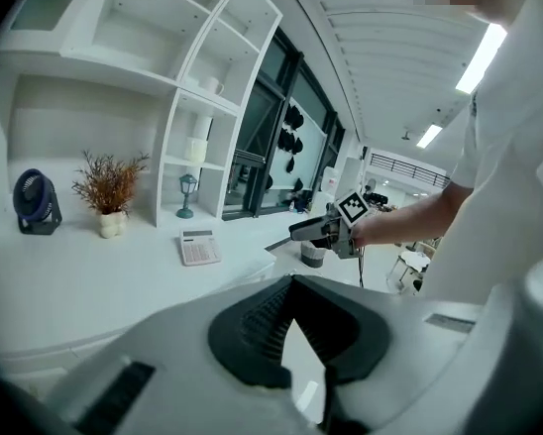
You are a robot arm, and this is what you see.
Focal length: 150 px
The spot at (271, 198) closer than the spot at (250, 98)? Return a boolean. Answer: False
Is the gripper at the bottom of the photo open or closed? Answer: The gripper is open.
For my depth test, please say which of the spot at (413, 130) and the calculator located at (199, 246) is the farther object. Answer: The spot at (413, 130)
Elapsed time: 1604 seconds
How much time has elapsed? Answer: The elapsed time is 1604 seconds.
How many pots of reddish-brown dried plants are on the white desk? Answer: Just one
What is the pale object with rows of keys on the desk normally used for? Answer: Doing arithmetic
